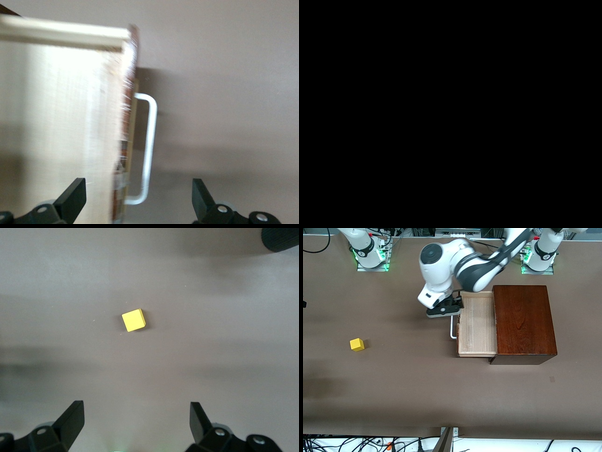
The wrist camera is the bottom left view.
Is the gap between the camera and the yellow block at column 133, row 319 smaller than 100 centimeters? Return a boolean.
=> true
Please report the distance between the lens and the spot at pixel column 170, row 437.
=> Around 60.9 centimeters.
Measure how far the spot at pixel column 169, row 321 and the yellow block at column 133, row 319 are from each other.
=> Roughly 10.8 centimeters.
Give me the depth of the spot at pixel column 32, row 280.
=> Maybe 51.6 centimeters.
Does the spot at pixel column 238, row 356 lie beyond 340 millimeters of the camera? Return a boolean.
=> true
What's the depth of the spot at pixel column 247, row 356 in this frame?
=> Depth: 52.9 centimeters.
